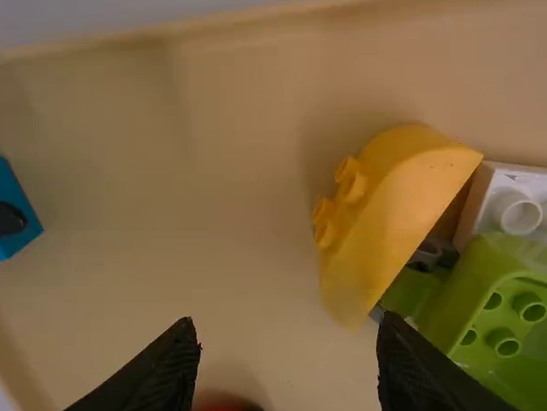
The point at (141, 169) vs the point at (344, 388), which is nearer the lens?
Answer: The point at (141, 169).
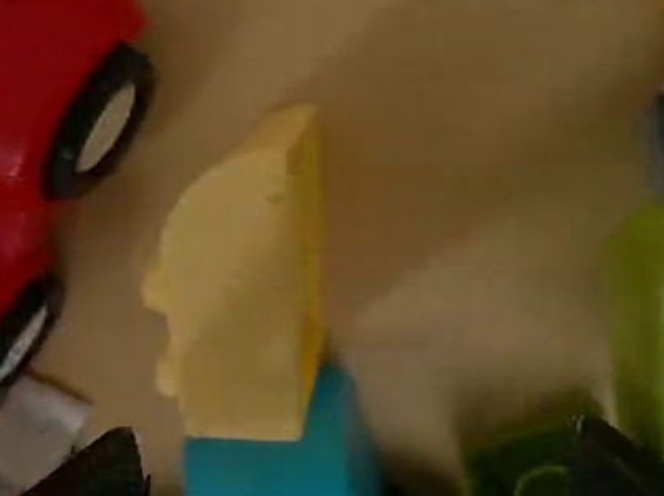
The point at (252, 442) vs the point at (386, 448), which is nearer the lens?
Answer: The point at (252, 442).
